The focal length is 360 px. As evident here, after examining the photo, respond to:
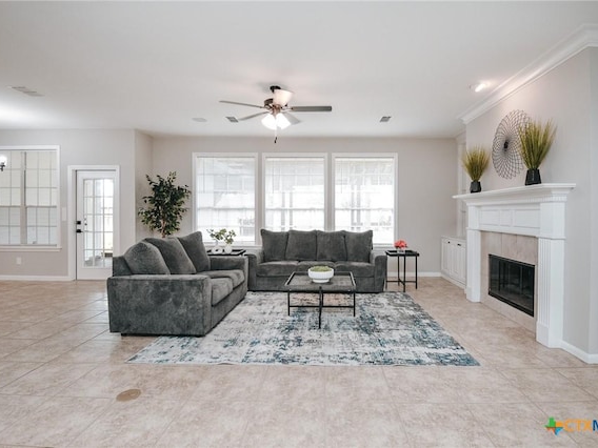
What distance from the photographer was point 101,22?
2.89 metres

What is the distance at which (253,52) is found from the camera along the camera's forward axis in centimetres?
338

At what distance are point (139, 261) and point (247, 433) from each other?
2328mm

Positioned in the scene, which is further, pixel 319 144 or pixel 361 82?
pixel 319 144

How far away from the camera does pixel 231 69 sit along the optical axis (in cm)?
380

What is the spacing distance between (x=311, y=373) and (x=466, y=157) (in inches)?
157

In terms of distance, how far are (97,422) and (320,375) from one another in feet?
4.88

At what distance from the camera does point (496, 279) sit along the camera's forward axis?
463cm

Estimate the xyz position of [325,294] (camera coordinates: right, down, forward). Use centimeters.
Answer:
(40, 107, 540)

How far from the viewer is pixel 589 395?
2.45 metres

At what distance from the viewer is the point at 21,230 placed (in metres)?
6.80

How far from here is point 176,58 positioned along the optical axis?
3543 millimetres

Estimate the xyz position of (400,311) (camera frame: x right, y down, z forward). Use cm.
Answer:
(128, 111, 452)

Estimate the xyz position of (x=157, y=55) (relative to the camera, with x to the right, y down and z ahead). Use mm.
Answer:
(-1375, -1640, 3474)

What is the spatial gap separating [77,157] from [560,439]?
758cm

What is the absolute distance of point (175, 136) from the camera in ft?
23.4

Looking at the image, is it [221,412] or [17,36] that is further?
[17,36]

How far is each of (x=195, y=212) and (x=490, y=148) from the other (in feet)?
17.4

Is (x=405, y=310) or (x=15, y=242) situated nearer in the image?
(x=405, y=310)

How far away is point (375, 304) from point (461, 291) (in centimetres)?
175

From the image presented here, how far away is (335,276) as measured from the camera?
15.9ft

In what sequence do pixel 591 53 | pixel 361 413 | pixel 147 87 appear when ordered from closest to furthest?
pixel 361 413
pixel 591 53
pixel 147 87

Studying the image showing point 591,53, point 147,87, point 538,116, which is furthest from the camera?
point 147,87
